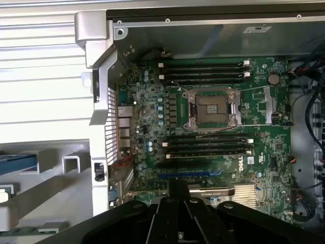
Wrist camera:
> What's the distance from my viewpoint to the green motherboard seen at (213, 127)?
The green motherboard seen at (213, 127) is at a depth of 359 mm.
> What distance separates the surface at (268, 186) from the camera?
Along the camera's viewing axis, the surface at (268, 186) is 363 mm out.
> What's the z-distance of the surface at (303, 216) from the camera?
The distance from the camera to the surface at (303, 216) comes out to 363 mm.
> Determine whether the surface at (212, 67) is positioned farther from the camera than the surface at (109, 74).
yes
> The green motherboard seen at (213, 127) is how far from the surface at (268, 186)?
From the surface at (268, 186) to the green motherboard seen at (213, 127) it is 149 mm.
